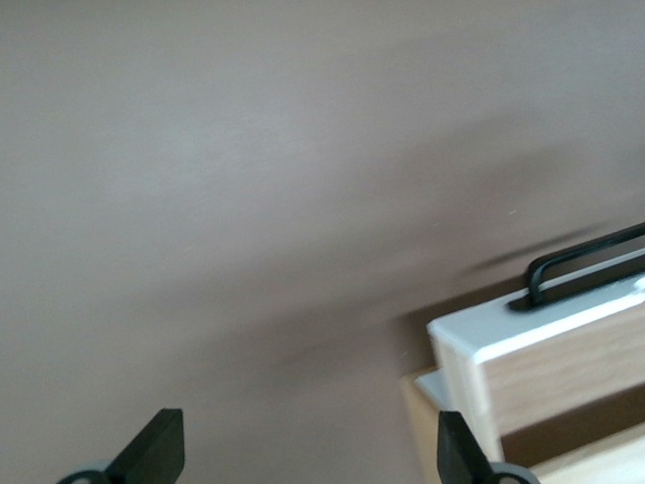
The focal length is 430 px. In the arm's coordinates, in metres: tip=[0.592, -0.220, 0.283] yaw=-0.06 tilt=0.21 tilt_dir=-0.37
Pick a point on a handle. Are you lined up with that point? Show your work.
Handle: at (615, 253)
Where the gripper would land: (272, 276)
Offset right in the picture ≈ 0.286 m
Offset up in the picture ≈ 0.028 m
Picture right, in the arm's axes = (cos(yaw), sin(yaw)) = (cos(-0.06), sin(-0.06)) = (0.998, -0.060)
Picture up, in the arm's axes = (-sin(yaw), cos(yaw)) = (0.060, 0.998)
Move = offset right * picture right + offset up * picture up = 0.286 * (0.998, -0.060) + 0.028 * (0.060, 0.998) = (0.287, 0.011) m
Goal = tip + move = (0.592, -0.220) + (0.287, 0.011) = (0.879, -0.209) m
Distance to move = sqrt(0.287^2 + 0.011^2) = 0.287 m
Lined up (within 0.02 m)? 0.287 >= 0.02, so no
